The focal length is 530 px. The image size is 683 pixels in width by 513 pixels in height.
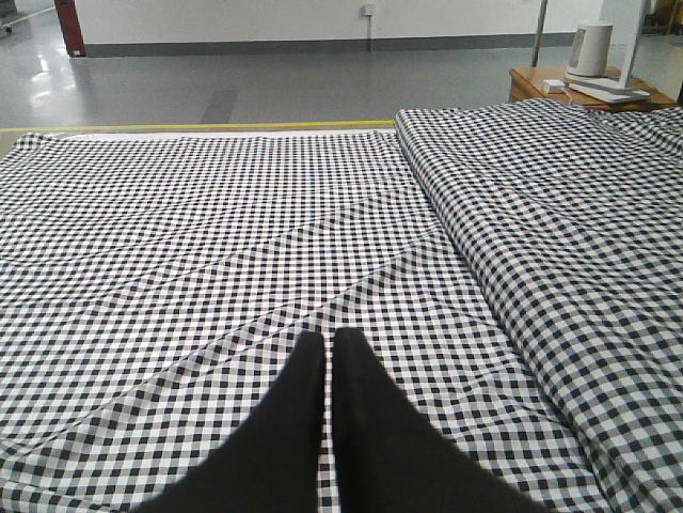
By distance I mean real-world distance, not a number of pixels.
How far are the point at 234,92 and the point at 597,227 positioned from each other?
3.147 meters

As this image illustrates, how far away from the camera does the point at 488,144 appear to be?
116.9 centimetres

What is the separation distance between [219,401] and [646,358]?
49.6cm

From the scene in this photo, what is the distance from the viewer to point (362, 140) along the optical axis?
4.628 feet

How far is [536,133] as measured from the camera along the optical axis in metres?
1.186

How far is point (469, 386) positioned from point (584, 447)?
145mm

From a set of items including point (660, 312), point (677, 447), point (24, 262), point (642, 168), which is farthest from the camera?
point (642, 168)

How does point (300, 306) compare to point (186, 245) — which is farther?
point (186, 245)

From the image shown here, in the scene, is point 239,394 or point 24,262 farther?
point 24,262

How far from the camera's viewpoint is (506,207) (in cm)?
90.7

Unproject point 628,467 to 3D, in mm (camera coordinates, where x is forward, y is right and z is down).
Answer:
(498, 282, 218)

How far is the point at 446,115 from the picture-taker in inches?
52.93

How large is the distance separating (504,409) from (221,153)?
0.963m

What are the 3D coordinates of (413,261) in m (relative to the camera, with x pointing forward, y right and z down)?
(0.897, 0.144, 0.043)

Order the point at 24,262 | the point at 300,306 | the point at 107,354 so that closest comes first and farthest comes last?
1. the point at 107,354
2. the point at 300,306
3. the point at 24,262

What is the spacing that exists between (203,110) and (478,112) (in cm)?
233.2

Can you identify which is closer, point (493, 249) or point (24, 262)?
point (493, 249)

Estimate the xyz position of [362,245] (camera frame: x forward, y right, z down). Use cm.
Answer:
(94.9, 5.9, 1.6)

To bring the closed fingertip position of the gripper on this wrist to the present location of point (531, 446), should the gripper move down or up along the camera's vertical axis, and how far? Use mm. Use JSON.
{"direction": "down", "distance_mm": 203}

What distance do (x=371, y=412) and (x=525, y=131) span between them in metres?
1.231

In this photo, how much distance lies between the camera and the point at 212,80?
3.873m

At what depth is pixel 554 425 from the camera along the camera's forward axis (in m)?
0.605

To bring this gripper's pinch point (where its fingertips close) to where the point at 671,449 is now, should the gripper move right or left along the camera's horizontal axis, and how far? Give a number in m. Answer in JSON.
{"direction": "right", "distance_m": 0.321}

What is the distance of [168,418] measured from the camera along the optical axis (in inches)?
24.78

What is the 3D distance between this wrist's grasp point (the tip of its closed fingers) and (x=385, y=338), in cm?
64.4

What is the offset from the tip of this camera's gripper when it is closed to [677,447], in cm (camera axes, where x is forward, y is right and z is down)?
(37.2, 32.5, 16.7)

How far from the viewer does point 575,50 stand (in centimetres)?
183.7
